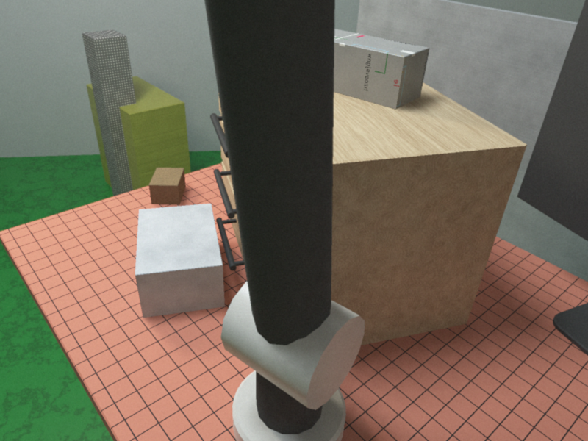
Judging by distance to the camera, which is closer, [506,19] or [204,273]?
[204,273]

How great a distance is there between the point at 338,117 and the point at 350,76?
96 mm

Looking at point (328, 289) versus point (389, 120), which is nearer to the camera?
point (328, 289)

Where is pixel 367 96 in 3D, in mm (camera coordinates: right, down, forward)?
(106, -180, 683)

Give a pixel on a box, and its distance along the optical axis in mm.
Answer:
(167, 186), 972 mm

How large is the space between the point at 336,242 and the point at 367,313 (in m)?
0.14

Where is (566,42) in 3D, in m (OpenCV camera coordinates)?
(0.530, -0.347, 0.915)

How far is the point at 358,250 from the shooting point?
0.59m

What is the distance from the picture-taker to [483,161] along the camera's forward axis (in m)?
0.57

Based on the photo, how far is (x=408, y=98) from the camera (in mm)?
680

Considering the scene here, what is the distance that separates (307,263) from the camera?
383 millimetres

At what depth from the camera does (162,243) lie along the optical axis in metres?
0.74

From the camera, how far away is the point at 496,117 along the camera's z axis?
107.2 cm

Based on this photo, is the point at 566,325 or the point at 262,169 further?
the point at 566,325

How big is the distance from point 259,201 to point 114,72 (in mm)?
2212

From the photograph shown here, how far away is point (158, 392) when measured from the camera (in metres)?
0.61

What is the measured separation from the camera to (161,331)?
698mm

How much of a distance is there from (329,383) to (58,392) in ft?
5.11
